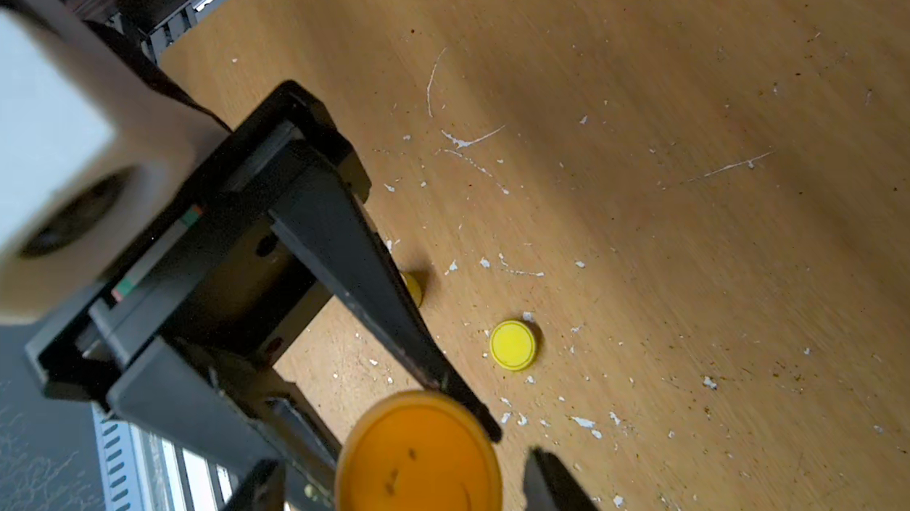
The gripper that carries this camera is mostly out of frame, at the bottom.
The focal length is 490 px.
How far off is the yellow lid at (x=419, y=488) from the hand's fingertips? Estimated at 0.5 cm.
